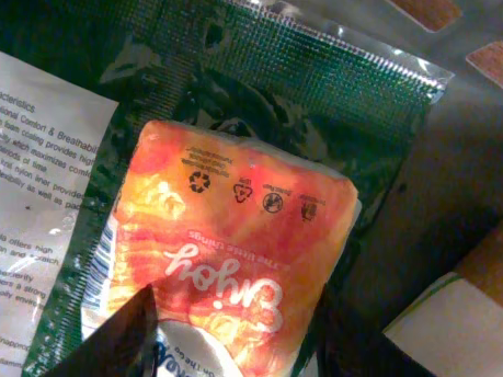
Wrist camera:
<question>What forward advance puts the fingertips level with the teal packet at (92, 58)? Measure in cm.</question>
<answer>Looks like 4 centimetres.</answer>
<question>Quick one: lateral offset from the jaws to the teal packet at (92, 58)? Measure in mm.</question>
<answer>For the teal packet at (92, 58): 42 millimetres left.</answer>
